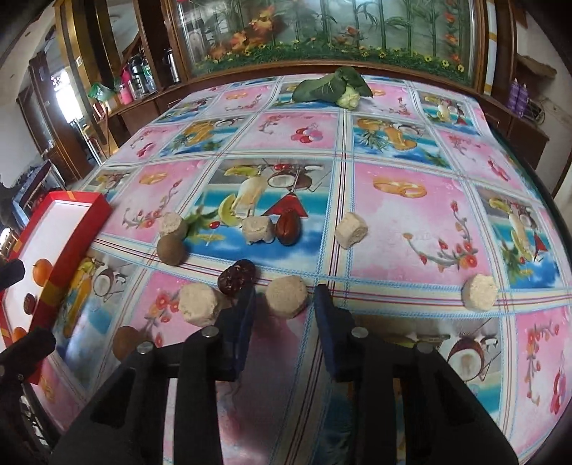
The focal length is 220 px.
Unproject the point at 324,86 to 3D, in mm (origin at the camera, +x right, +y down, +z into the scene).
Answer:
(70, -256, 309)

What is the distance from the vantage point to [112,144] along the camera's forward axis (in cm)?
145.7

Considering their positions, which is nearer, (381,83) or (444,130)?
(444,130)

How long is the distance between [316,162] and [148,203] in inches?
7.47

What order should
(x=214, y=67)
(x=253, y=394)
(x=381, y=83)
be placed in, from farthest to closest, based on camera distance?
1. (x=214, y=67)
2. (x=381, y=83)
3. (x=253, y=394)

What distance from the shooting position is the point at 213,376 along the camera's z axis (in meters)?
0.061

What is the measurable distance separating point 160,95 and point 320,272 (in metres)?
1.541

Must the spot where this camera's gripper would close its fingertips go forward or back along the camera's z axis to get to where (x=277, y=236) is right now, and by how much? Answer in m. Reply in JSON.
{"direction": "forward", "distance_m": 0.021}

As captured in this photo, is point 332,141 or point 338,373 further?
point 332,141

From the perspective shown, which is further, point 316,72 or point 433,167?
point 316,72

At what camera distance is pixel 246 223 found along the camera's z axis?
6.12 inches

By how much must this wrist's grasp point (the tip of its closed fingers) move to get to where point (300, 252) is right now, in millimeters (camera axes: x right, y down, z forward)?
(11, -25, 20)

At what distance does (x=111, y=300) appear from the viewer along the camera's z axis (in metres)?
0.138

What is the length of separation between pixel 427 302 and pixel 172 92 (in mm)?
1590

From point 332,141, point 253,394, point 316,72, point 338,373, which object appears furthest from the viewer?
point 316,72

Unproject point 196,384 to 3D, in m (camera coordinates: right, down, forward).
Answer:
(-0.026, 0.044, 0.051)

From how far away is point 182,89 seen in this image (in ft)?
3.571

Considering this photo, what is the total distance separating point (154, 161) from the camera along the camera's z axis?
276 millimetres

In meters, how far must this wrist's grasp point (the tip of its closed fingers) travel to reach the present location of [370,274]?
0.056

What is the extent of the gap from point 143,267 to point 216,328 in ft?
0.395

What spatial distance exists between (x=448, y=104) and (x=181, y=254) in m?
0.523

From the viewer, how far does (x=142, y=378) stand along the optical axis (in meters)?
0.049

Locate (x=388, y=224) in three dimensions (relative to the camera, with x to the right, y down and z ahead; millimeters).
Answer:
(80, -9, 155)

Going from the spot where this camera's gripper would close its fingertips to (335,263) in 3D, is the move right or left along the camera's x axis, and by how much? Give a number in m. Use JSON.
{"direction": "right", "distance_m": 0.033}

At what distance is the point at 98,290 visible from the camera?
0.146m

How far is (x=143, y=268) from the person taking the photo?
0.513 ft

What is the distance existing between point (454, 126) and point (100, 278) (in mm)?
555
